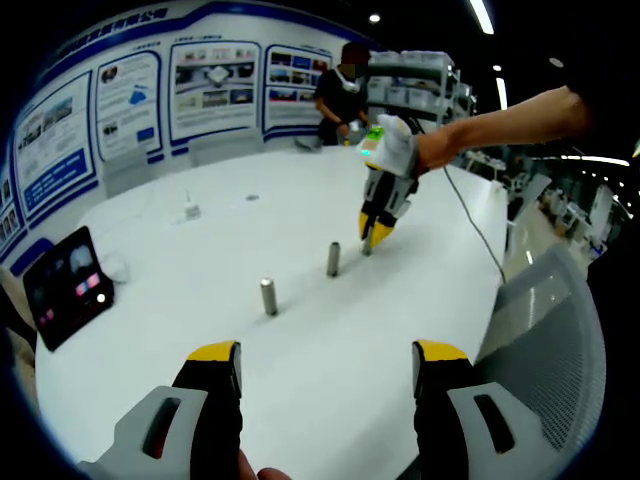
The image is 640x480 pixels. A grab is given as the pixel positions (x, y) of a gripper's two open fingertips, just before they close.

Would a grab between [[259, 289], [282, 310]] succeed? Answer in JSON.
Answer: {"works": true}

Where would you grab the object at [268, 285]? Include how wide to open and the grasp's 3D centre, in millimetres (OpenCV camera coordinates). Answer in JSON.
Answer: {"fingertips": [[256, 288], [284, 312]], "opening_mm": 52, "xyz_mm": [-64, 65, 239]}

